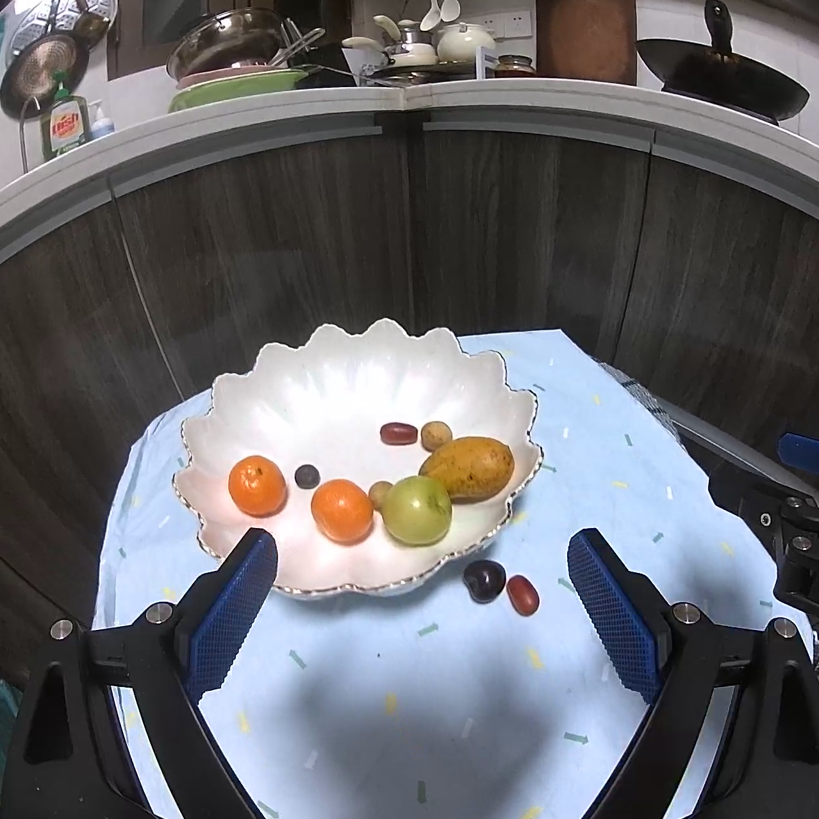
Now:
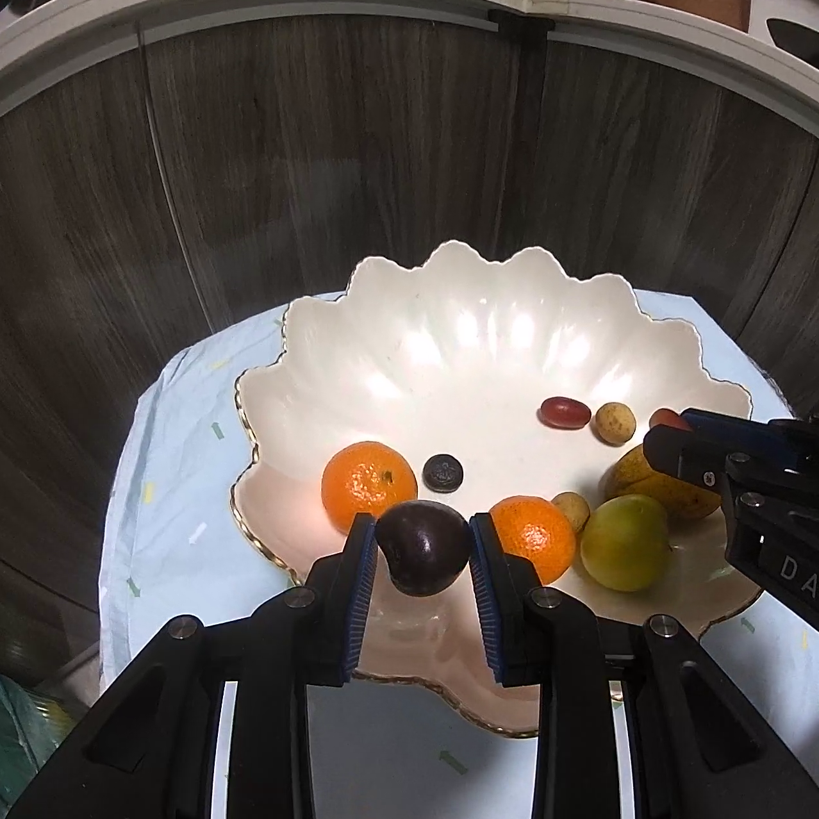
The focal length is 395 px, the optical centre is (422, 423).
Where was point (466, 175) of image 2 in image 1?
[372, 258]
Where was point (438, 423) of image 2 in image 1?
[310, 446]
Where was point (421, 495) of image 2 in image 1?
[295, 491]
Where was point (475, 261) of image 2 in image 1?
[342, 336]
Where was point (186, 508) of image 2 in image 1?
[158, 508]
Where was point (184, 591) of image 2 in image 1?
[152, 553]
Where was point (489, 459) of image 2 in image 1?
[341, 467]
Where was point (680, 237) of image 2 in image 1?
[546, 278]
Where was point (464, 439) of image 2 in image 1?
[325, 455]
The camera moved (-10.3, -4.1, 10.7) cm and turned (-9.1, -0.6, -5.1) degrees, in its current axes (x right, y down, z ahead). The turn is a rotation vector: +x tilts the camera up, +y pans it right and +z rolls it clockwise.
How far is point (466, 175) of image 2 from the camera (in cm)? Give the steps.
Match in image 1: (372, 258)
Lens distortion: too large to triangulate
Estimated depth ≈ 43.2 cm
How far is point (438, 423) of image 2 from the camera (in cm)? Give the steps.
Match in image 1: (310, 446)
Lens distortion: small
Without the rotation = (310, 446) rotated by (9.1, 0.6, 5.1) degrees = (315, 373)
Disparity in x = 315 - 438 = -123 px
Pixels from centre = 315 - 422 = -107 px
Depth = (focal length × move right - pixels from centre × move ahead) / disparity = (395 × (-10.3) - (-107) × 10.7) / (-123) = (-4068.5 - (-1144.9)) / (-123) = -2923.6 / (-123) = 23.8 cm
